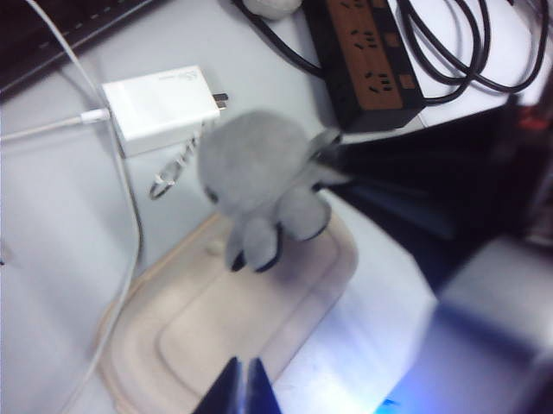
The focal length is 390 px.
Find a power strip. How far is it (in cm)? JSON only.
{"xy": [373, 86], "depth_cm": 32.3}
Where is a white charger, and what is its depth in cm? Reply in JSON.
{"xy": [166, 108], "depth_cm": 26.4}
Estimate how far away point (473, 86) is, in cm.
42.0
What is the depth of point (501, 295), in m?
0.076
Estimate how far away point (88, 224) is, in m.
0.256
